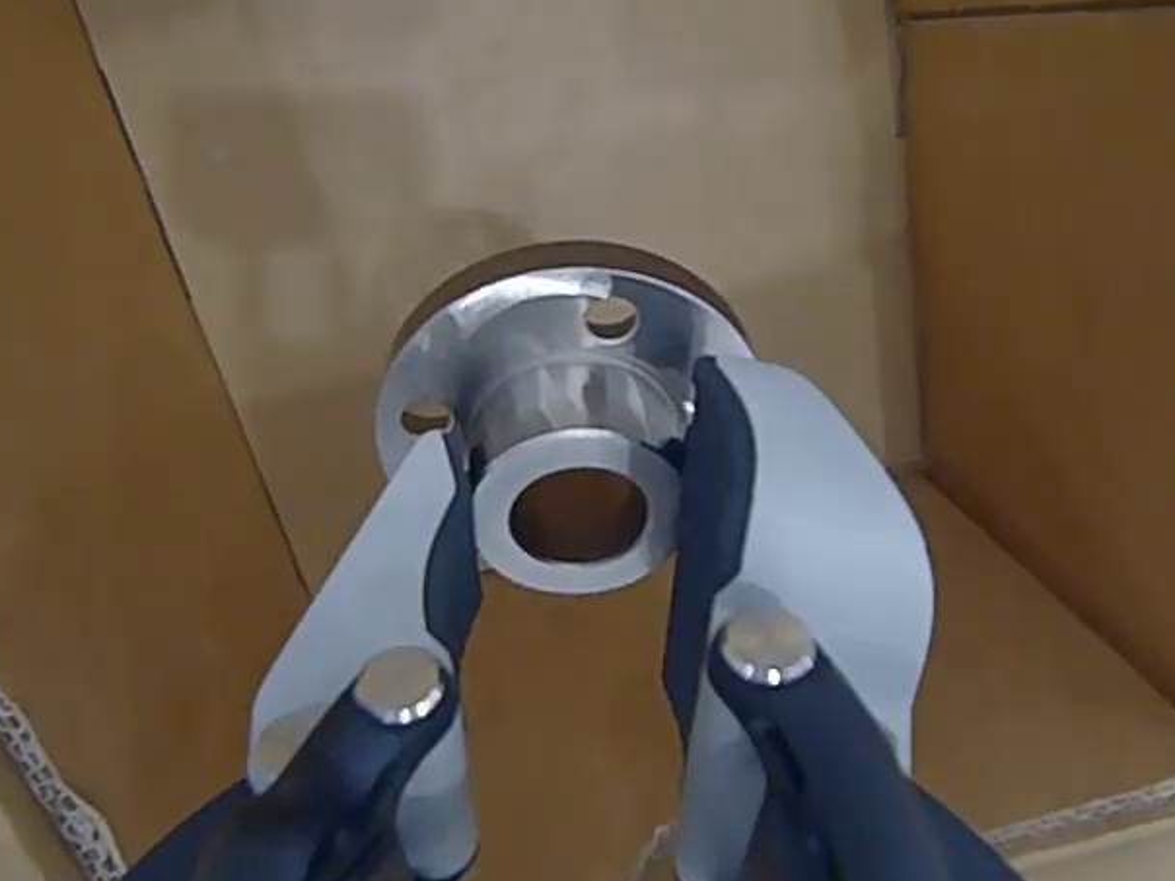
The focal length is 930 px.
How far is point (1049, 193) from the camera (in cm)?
21.2
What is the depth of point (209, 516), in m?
0.246
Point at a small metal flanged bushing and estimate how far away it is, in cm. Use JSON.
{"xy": [563, 356], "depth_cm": 13.1}
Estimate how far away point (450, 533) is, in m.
0.109
